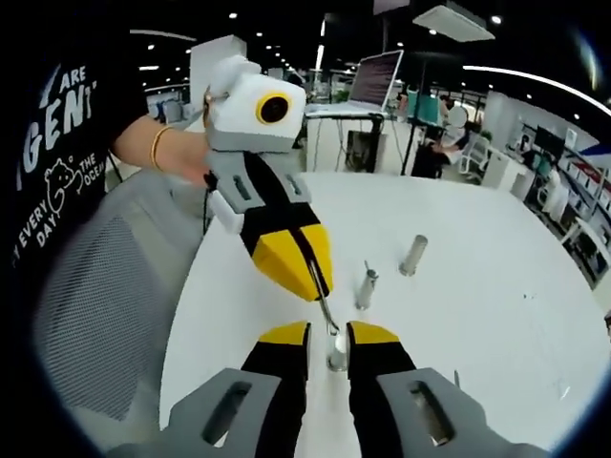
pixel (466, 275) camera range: 27 cm
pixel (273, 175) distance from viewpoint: 16 cm
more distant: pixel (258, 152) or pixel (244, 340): pixel (244, 340)
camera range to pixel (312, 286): 11 cm
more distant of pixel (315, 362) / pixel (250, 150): pixel (315, 362)
